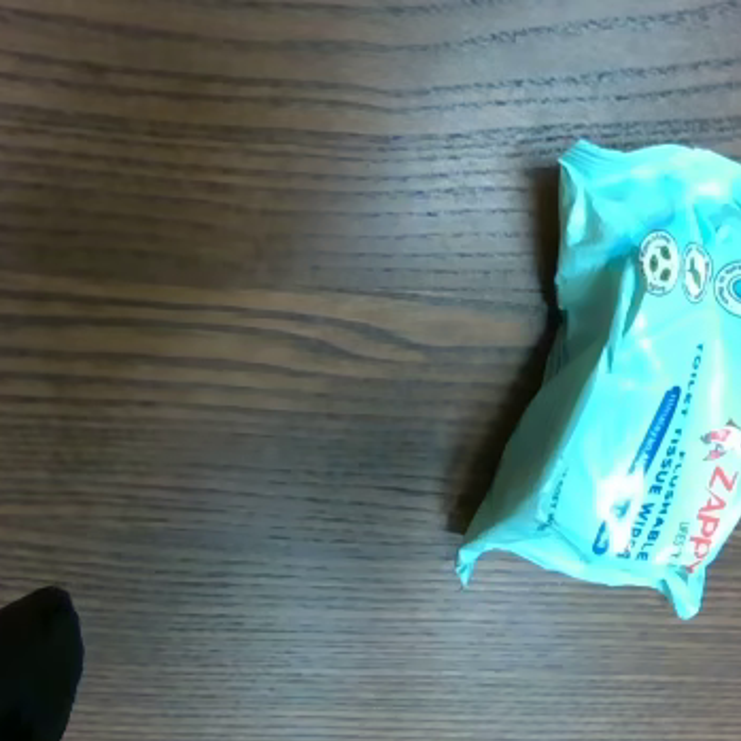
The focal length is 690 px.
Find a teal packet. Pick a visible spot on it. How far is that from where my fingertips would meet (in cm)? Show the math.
Where the fingertips would meet: at (423, 628), depth ~ 9.5 cm
Teal packet: at (697, 285), depth ~ 15.9 cm
Forward = object depth - fingertip depth = 15.9 - 9.5 = 6.4 cm
Right of the fingertips ~ 6.3 cm
Down from the fingertips ~ -5.7 cm
Distance = sqrt(forward**2 + right**2 + down**2) = sqrt(6.4**2 + 6.3**2 + (-5.7)**2) = 10.6 cm
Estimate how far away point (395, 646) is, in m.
0.221
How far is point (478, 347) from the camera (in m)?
0.194
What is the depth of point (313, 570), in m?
0.210
